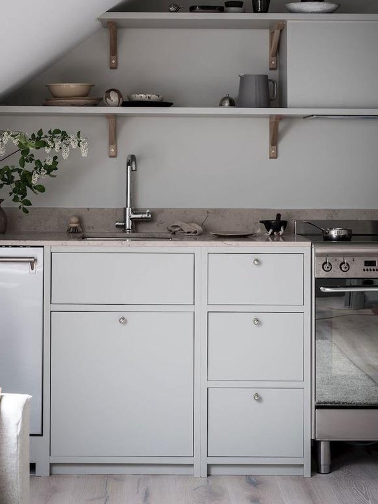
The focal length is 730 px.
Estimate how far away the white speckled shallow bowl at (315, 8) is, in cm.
333.0
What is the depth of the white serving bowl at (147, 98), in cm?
333.2
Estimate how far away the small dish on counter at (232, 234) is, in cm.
332.8
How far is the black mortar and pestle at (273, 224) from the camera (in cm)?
333.2
